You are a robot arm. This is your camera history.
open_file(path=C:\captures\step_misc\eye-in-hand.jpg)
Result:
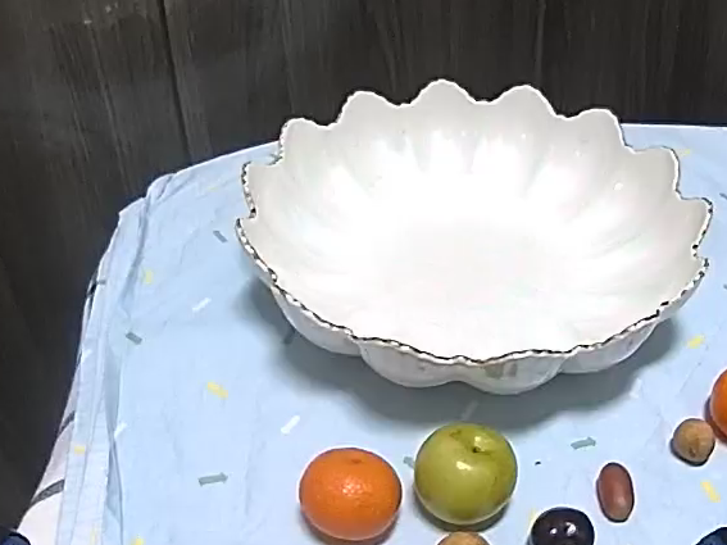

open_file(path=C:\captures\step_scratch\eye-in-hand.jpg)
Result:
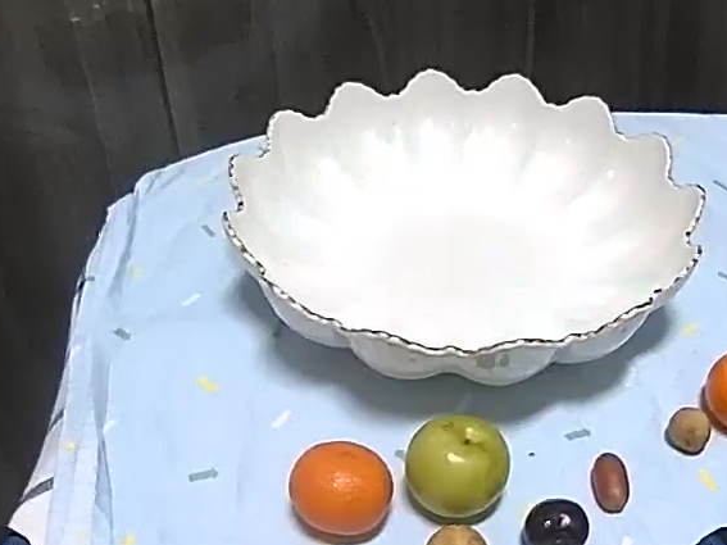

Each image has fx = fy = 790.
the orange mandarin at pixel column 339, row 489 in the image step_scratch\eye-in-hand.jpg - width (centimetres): 5
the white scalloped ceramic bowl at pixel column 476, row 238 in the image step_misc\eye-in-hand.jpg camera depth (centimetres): 53
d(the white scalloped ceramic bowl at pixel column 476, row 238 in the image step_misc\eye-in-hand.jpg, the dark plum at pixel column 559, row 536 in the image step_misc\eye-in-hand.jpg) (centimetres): 24
